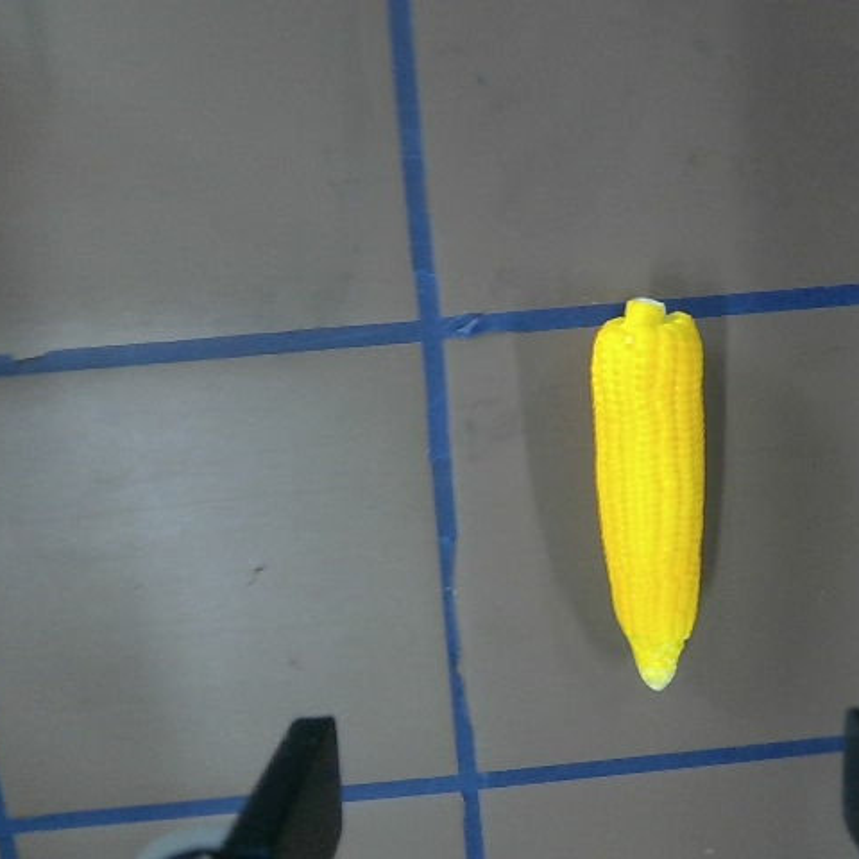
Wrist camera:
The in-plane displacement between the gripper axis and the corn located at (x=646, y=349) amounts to 37mm to the right and 72mm up.
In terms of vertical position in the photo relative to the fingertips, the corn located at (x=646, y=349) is further up.
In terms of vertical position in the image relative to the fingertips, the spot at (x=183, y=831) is further down.
